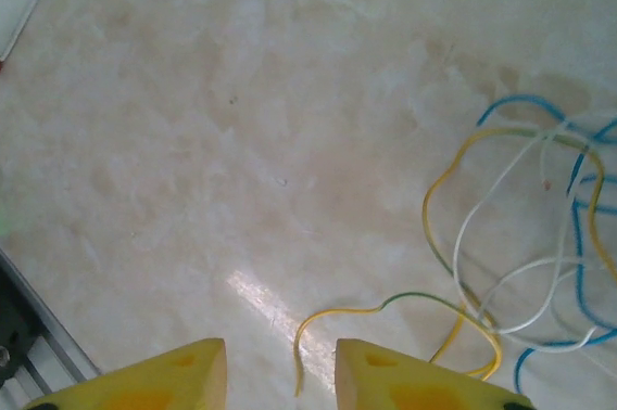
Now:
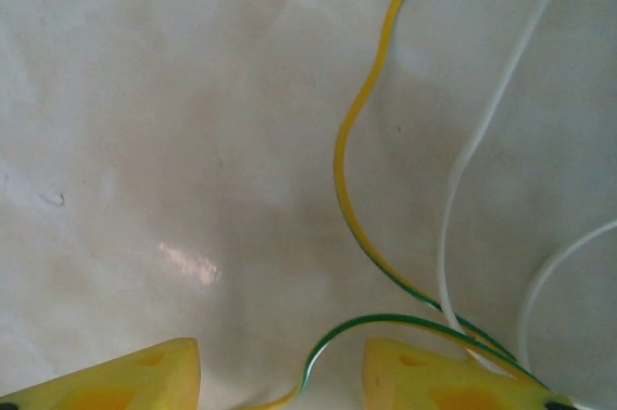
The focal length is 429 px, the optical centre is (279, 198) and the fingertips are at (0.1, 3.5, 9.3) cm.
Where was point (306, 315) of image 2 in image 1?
[389, 263]
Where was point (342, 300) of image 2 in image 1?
[408, 259]
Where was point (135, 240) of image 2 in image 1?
[315, 210]
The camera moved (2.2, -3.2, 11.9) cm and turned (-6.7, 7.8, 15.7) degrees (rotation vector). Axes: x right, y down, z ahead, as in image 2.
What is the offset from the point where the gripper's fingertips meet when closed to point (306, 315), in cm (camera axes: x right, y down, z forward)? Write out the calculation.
In image 1: (389, 263)
Lens distortion: small
Without the rotation = (389, 263) rotated by (6.7, -7.8, -15.7) degrees = (335, 189)
Shift in y = 189 - 315 = -126 px
Pixels from centre = 189 - 198 = -9 px
Depth = (focal length * move down - pixels from centre * move ahead) / shift = (429 * (-3.2) - (-9) * 11.9) / (-126) = (-1372.8 - (-107.1)) / (-126) = -1265.7 / (-126) = 10.0 cm
Right of the camera = (x - centre x) * depth / focal length = (306 - 279) * 10.0 / 429 = 0.6 cm
Down from the camera = (y - centre y) * depth / focal length = (315 - 198) * 10.0 / 429 = 2.7 cm
Offset = (right, down, depth) - fingertips = (0.6, 2.7, 10.0) - (0.1, 3.5, 9.3) = (0.5, -0.8, 0.7) cm
Would closing now pinch that exact spot? maybe
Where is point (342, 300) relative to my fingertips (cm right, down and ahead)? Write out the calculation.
In image 1: (408, 259)
Lens distortion: small
Without the rotation = (408, 259) rotated by (6.7, -7.8, -15.7) degrees = (351, 180)
Shift in y = 180 - 300 = -120 px
Pixels from centre = 180 - 198 = -18 px
Depth = (focal length * move down - pixels from centre * move ahead) / shift = (429 * (-3.2) - (-18) * 11.9) / (-120) = (-1372.8 - (-214.2)) / (-120) = -1158.6 / (-120) = 9.7 cm
Right of the camera = (x - centre x) * depth / focal length = (342 - 279) * 9.7 / 429 = 1.4 cm
Down from the camera = (y - centre y) * depth / focal length = (300 - 198) * 9.7 / 429 = 2.3 cm
Offset = (right, down, depth) - fingertips = (1.4, 2.3, 9.7) - (0.1, 3.5, 9.3) = (1.3, -1.2, 0.4) cm
Would closing now pinch that exact spot? maybe
